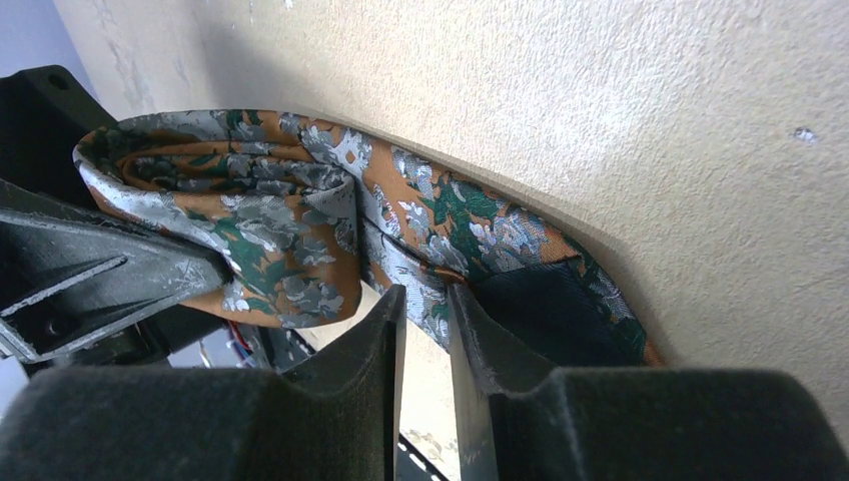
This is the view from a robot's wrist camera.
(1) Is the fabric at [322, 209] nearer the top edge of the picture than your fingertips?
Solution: yes
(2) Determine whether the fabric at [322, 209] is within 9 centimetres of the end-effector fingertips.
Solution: yes
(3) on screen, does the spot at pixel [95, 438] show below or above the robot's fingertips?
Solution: below
